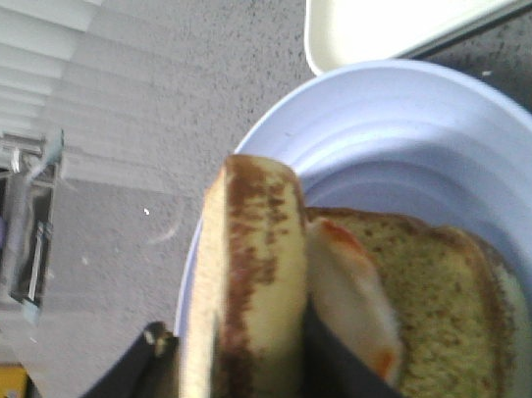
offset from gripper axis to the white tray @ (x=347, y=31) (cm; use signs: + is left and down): (-5.3, -7.5)
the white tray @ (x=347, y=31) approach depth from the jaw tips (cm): 14.4
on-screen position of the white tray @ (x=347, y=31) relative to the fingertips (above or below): above
